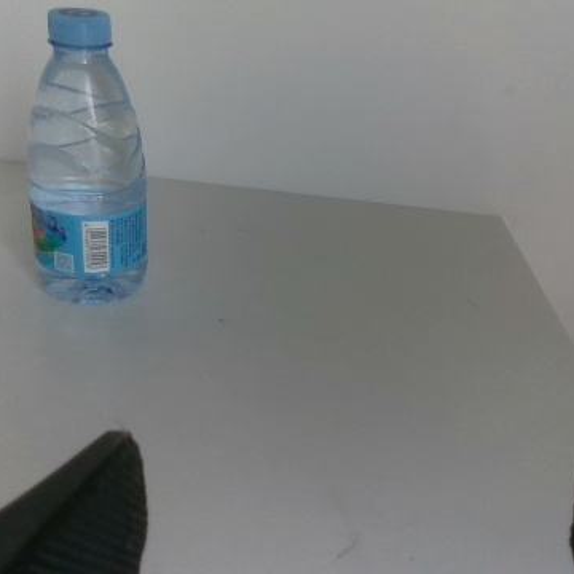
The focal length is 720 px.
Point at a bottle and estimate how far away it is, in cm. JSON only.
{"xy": [88, 165], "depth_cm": 40.6}
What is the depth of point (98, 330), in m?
0.424
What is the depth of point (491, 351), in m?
0.457
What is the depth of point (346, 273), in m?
0.532
